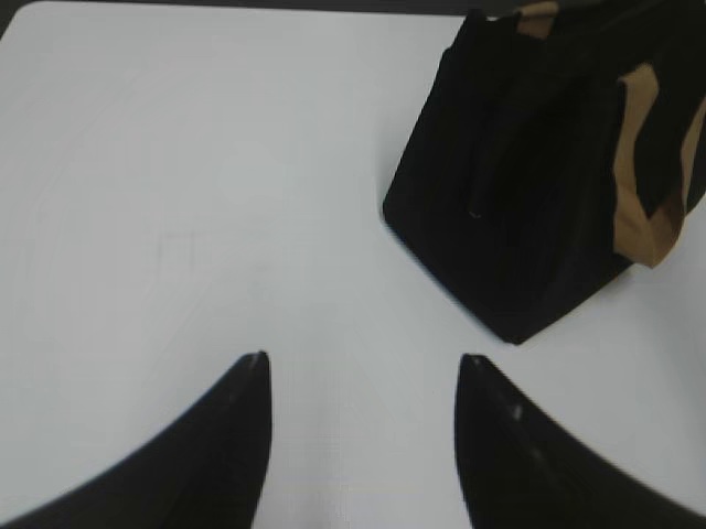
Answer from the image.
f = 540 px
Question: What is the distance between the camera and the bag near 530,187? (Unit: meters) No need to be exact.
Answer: Estimated at 0.32 m.

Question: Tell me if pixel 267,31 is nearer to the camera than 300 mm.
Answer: nope

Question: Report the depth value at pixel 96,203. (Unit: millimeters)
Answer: Close to 461 mm.

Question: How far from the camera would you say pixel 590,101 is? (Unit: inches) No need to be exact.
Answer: 10 in from the camera.

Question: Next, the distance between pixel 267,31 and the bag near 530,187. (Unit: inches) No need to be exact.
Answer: I get 17 in.

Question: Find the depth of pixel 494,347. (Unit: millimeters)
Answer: Close to 393 mm.

